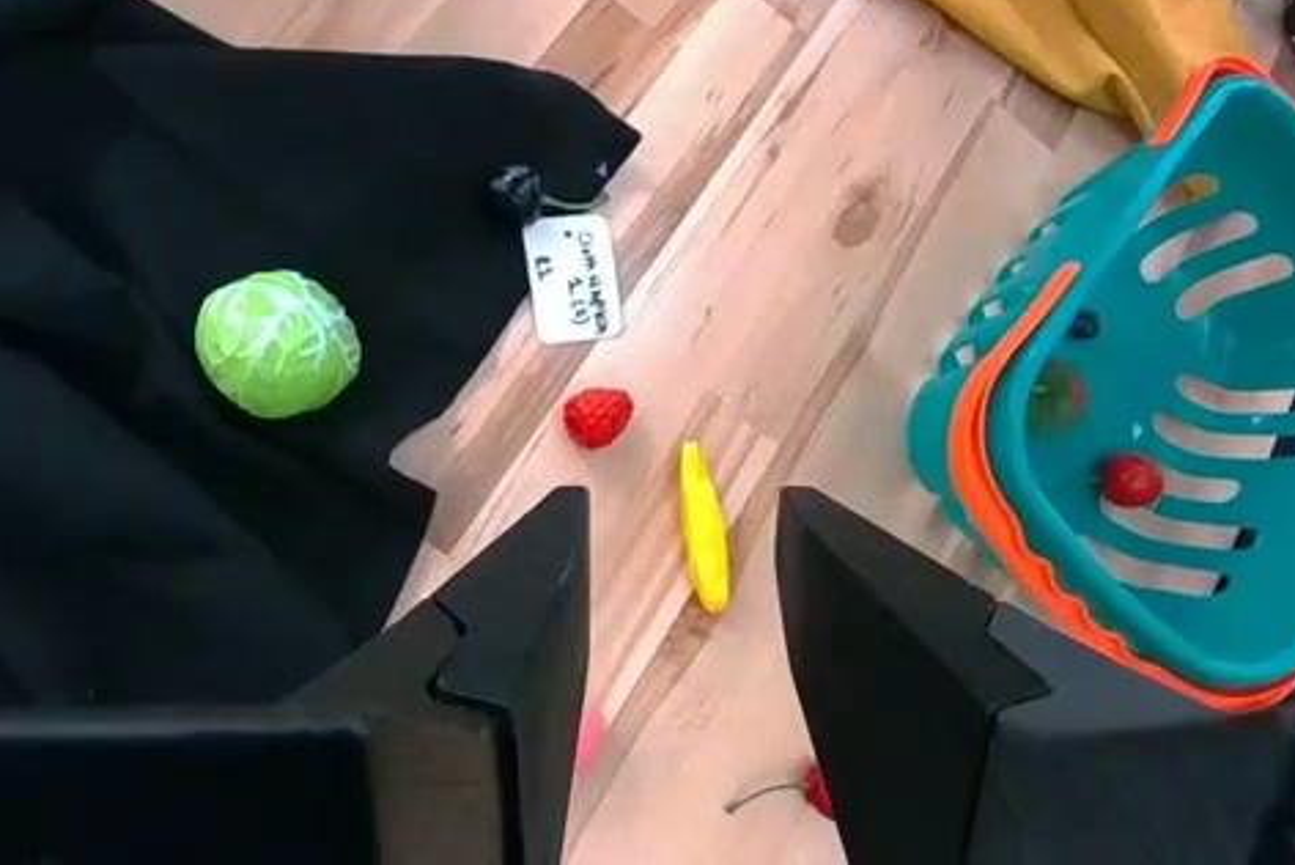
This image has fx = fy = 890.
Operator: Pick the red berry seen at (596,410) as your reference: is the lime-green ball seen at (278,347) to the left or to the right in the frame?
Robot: Left
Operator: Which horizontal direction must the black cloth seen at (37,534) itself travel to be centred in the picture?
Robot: Right
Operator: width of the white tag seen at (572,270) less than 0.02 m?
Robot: No
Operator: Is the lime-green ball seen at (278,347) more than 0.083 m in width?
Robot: No
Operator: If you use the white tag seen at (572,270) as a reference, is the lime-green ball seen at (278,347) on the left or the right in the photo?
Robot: Left
